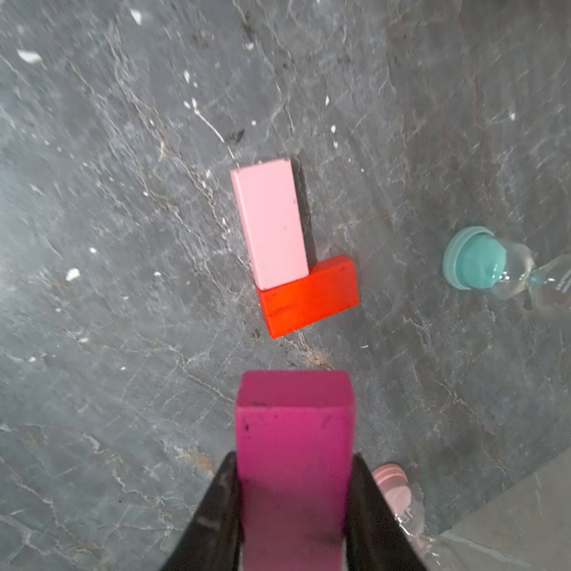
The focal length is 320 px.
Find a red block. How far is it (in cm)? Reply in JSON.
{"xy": [308, 298], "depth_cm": 18.5}
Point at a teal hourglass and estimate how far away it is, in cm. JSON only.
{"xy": [550, 288], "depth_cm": 17.0}
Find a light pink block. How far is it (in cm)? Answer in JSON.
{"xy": [270, 225], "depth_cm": 16.6}
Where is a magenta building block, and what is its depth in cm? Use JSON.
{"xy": [293, 421], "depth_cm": 7.4}
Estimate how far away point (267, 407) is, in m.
0.07
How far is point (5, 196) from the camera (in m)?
0.14
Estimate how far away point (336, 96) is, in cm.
17.4
